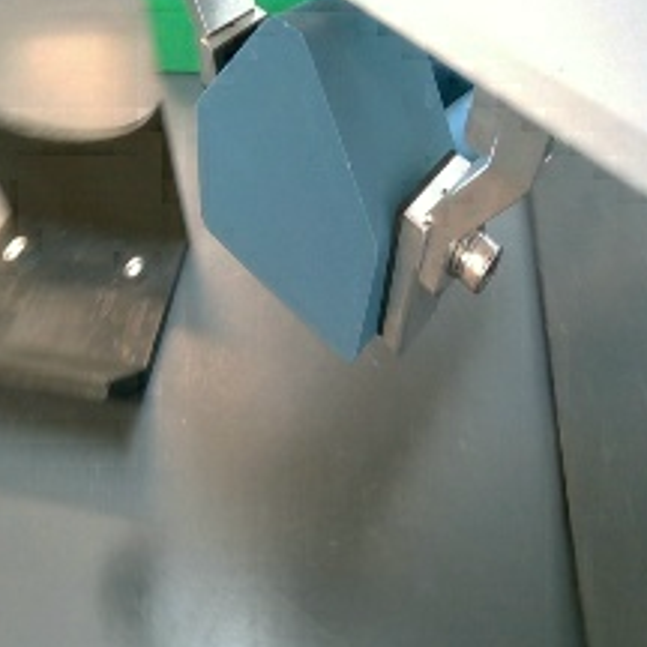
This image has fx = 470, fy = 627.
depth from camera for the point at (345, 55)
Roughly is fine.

4 inches.

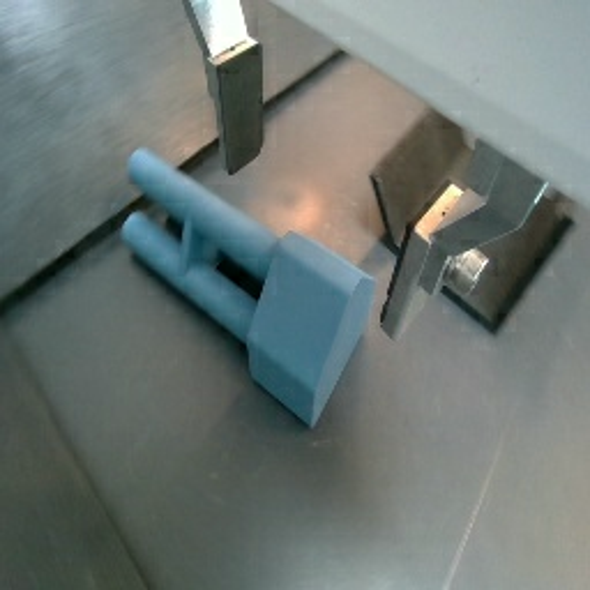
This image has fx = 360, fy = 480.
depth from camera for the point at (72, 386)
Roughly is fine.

8 inches.

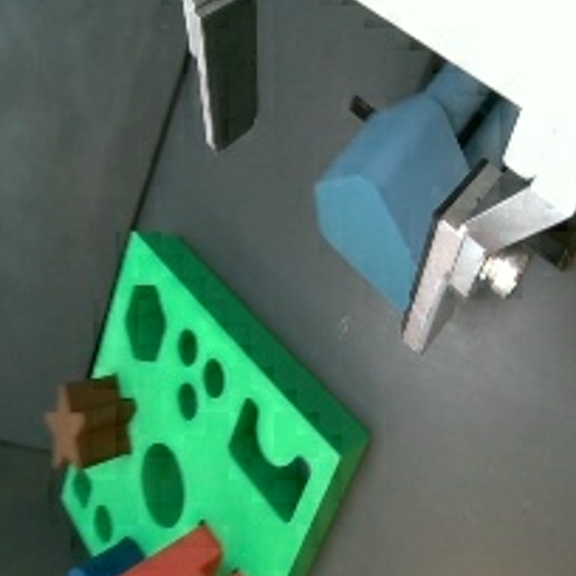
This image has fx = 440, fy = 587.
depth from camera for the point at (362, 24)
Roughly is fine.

13 inches.

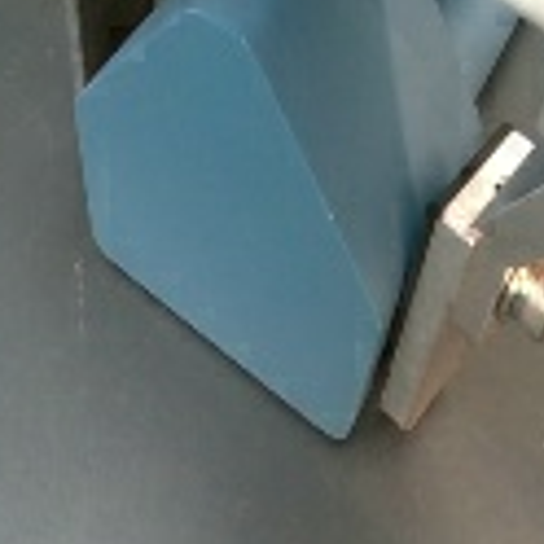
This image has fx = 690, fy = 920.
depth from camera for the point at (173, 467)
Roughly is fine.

5 inches.

